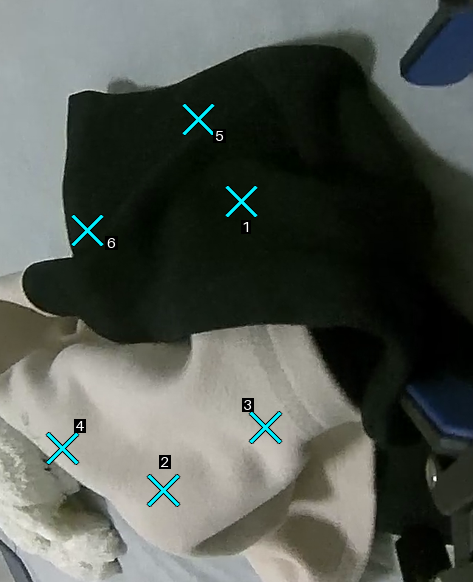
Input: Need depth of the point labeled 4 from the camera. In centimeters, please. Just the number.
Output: 23.3
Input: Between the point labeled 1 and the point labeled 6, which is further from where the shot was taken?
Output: point labeled 6
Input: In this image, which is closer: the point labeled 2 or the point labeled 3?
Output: point labeled 3
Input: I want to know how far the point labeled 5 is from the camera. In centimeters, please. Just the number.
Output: 21.2
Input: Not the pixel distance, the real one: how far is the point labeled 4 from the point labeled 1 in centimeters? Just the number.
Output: 14.0
